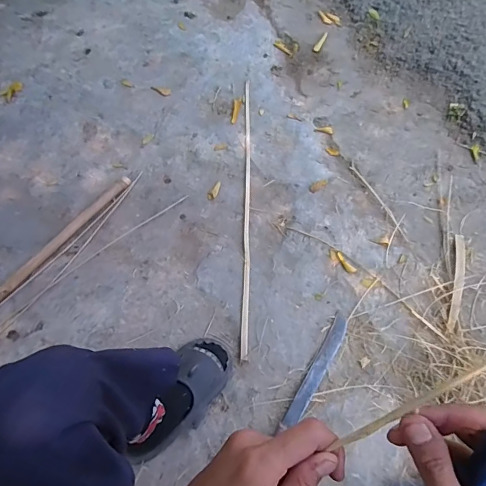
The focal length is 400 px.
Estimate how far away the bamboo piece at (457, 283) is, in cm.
98.6
